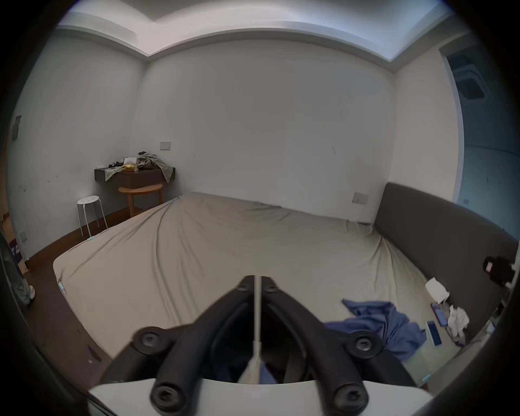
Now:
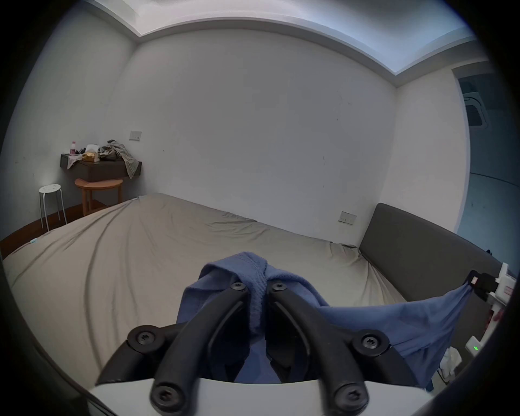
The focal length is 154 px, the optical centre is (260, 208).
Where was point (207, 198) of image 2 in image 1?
[238, 192]
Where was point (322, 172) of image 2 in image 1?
[332, 159]
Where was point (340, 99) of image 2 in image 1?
[341, 93]
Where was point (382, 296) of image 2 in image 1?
[391, 264]
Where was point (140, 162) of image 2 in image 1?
[173, 168]
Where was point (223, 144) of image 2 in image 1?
[246, 145]
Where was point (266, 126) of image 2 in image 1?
[280, 126]
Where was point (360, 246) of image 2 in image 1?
[375, 222]
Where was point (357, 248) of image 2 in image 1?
[371, 224]
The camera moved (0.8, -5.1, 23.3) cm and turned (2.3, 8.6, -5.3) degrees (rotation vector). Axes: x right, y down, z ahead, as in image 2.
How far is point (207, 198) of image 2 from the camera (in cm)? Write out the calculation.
Match in image 1: (238, 192)
Lens distortion: small
Without the rotation = (238, 192) rotated by (-2.3, -8.6, 5.3) degrees = (215, 195)
Shift in x = 215 − 207 = 8 px, too small to triangulate
Depth ≈ 125.0 cm
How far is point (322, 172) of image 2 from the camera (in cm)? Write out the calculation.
Match in image 1: (332, 159)
Lens distortion: too large to triangulate
Depth ≈ 116.5 cm
